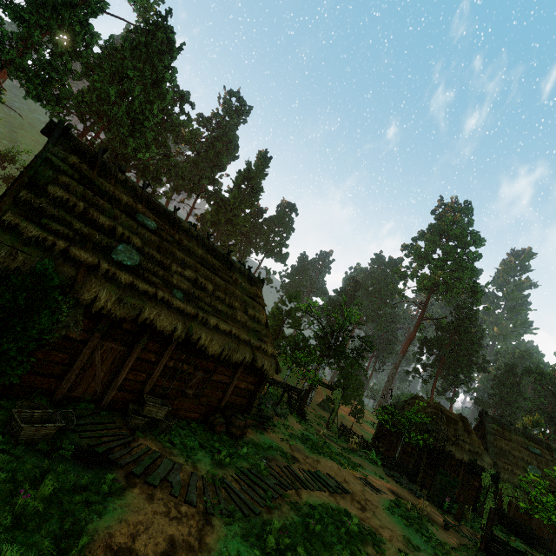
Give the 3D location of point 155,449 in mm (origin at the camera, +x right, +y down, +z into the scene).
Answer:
(-3652, 5097, 8258)

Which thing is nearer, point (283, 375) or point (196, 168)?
point (283, 375)

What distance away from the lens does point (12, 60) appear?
2298 cm

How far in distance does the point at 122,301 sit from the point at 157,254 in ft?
9.68

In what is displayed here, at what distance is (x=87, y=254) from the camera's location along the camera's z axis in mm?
8203

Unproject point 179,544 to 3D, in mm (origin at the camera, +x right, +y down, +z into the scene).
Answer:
(-2033, 5489, 5730)

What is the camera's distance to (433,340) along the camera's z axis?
55.1 metres

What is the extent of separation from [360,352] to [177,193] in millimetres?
39411

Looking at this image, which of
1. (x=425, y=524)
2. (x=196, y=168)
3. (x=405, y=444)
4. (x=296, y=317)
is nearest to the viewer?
(x=425, y=524)

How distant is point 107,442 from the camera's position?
7555 mm

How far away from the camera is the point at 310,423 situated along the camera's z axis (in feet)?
79.1

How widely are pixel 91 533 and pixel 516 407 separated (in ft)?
245

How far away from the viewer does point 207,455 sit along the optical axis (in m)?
9.64

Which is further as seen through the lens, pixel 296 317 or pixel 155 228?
pixel 296 317

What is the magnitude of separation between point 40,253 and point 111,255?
1929 mm

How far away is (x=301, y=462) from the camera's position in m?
13.7

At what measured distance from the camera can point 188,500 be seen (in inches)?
269

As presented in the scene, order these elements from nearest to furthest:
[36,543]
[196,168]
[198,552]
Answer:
[36,543] < [198,552] < [196,168]

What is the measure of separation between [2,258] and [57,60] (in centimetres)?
3125

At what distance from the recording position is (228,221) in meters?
52.1

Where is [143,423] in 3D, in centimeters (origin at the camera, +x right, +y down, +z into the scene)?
(-440, 477, 911)

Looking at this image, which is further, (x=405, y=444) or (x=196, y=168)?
(x=196, y=168)

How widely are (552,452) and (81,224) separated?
3856cm
